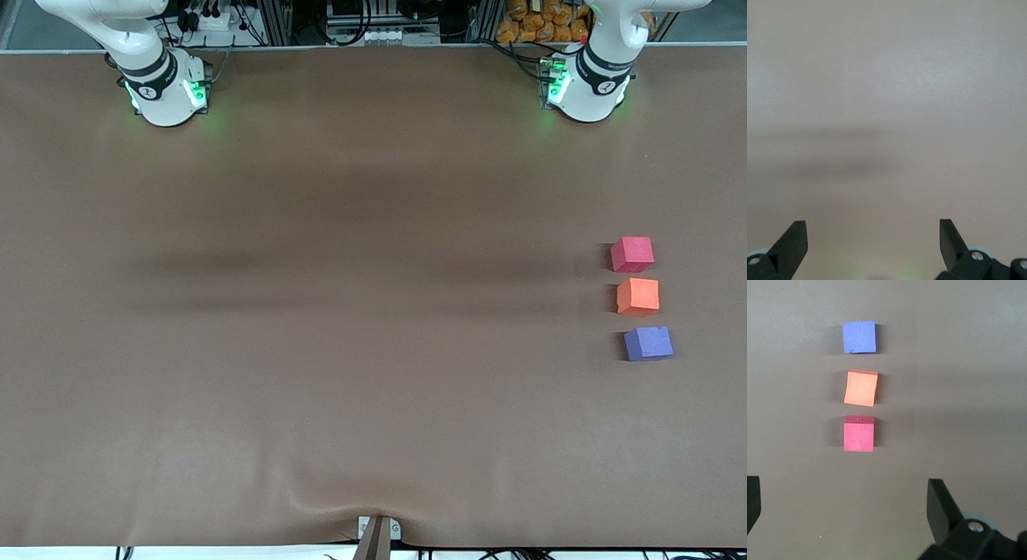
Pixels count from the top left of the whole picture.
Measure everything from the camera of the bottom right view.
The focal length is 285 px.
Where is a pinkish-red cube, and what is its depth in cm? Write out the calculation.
Position in the image: (860, 433)
Opposite edges: (858, 451), (859, 416)
Apparent span = sqrt((859 - 858)^2 + (451 - 416)^2) = 35 px
Physical span ≈ 7.4 cm
Depth = focal length * physical span / apparent span = 285 * 7.4 / 35 = 60.3 cm
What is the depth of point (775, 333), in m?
0.610
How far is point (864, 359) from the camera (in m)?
0.610
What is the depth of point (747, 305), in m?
0.603
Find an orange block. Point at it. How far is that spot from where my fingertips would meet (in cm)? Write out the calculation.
Where the fingertips would meet: at (844, 494), depth ≈ 16.4 cm
Orange block: at (862, 388), depth ≈ 56.0 cm
Forward = object depth - fingertip depth = 56.0 - 16.4 = 39.6 cm
Right of the fingertips ≈ 1.1 cm
Down from the fingertips ≈ -5.9 cm
Distance = sqrt(forward^2 + right^2 + down^2) = sqrt(39.6^2 + 1.1^2 + (-5.9)^2) = 40.1 cm
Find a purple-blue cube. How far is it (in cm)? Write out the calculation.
Position in the image: (860, 338)
Opposite edges: (843, 338), (876, 336)
Apparent span = sqrt((876 - 843)^2 + (338 - 336)^2) = 33 px
Physical span ≈ 6.3 cm
Depth = focal length * physical span / apparent span = 285 * 6.3 / 33 = 54.4 cm
